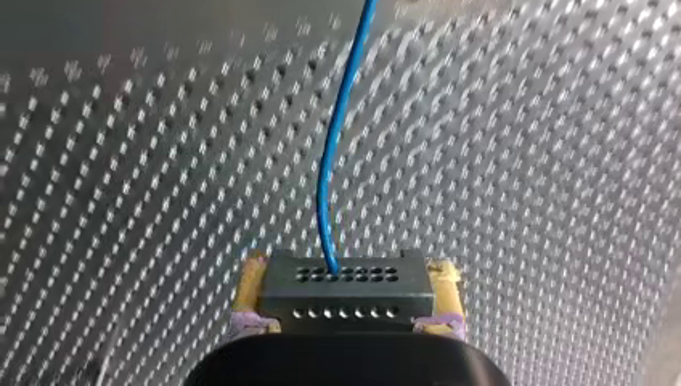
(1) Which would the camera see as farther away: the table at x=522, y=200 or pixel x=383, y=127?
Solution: table at x=522, y=200
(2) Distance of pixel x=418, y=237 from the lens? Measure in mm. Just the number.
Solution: 396
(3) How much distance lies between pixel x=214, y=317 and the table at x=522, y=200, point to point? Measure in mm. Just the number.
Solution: 276
